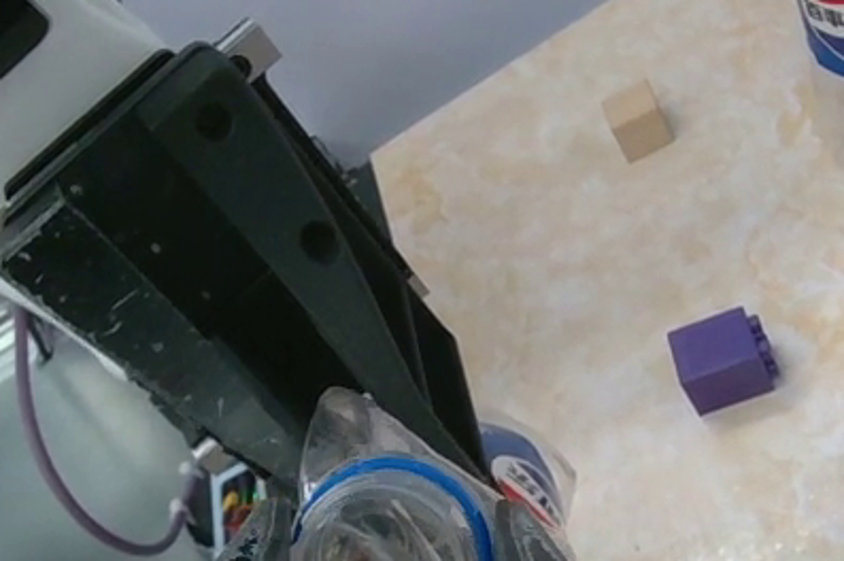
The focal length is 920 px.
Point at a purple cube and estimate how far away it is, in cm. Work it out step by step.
Position in the image: (723, 360)
Edge pixels: (678, 376), (768, 343)
Size in pixels = √((768 - 678)² + (376 - 343)²) = 96 px
True size ≈ 4.3 cm
Distance = focal length · true size / size in pixels = 920 · 4.3 / 96 = 41.2 cm
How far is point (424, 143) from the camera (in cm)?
69.4
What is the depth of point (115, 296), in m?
0.194
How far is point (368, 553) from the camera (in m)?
0.137
